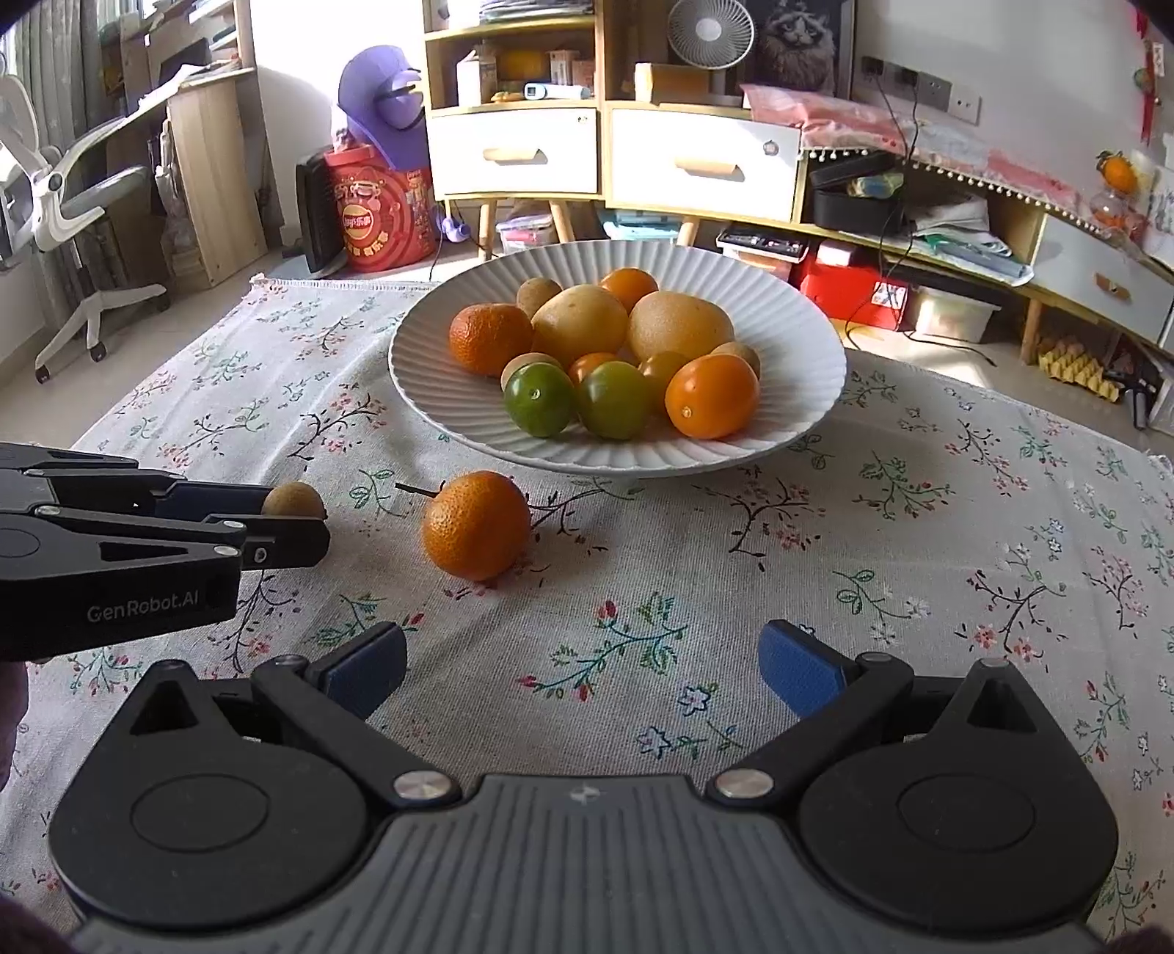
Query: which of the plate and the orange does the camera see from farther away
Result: the plate
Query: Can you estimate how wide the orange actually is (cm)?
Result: about 3.7 centimetres
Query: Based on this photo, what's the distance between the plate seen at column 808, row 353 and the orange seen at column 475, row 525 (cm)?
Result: about 16.9 centimetres
